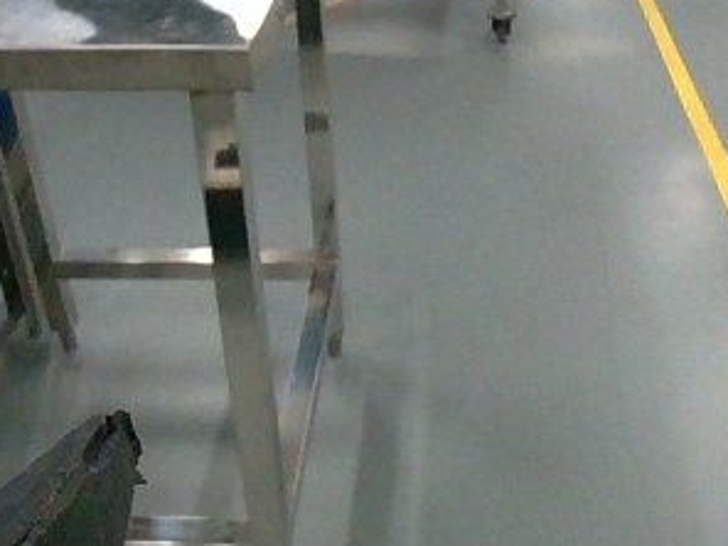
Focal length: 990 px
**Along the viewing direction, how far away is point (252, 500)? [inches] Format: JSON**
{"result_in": 43.1}

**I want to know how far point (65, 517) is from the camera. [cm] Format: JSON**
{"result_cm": 8.6}

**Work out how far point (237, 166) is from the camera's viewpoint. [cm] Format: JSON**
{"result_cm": 85.6}

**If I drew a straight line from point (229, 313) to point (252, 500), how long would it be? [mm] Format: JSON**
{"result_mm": 254}

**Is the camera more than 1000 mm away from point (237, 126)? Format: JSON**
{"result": false}

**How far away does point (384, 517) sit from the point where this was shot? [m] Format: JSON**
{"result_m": 1.416}

